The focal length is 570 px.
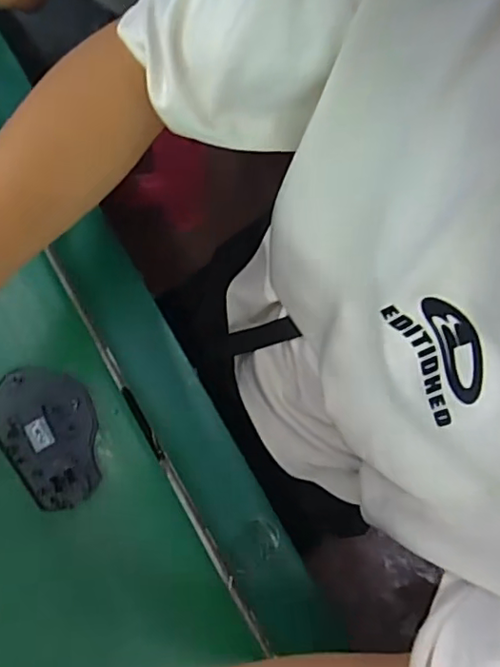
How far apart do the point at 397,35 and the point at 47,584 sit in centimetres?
43.3

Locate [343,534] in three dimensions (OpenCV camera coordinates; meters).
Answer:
(0.105, 0.230, 0.670)

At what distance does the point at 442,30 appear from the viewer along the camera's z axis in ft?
0.78

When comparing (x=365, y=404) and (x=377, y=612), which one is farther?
(x=377, y=612)

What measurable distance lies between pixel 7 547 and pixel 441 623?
1.019ft

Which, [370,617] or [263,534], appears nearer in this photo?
[263,534]

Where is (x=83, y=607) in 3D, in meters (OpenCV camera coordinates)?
(-0.129, 0.212, 0.437)

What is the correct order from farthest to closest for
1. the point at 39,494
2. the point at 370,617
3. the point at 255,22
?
the point at 370,617
the point at 39,494
the point at 255,22

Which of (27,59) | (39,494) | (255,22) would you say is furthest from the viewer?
(27,59)

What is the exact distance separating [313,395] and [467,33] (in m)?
0.36

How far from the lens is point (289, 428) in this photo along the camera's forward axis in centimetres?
56.6

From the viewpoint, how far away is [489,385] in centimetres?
30.9

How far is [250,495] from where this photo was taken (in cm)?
44.0

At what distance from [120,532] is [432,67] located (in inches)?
15.61

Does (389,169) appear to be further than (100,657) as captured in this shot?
No

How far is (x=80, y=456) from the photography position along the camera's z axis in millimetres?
428

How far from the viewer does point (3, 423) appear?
42.7 cm

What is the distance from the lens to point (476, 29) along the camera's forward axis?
0.23 metres

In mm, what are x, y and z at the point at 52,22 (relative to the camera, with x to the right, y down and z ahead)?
(-253, -399, 709)

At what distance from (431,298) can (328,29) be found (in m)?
0.15

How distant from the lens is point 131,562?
459 mm

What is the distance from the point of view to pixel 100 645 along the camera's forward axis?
0.43 metres

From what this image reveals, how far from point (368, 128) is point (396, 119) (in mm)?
20
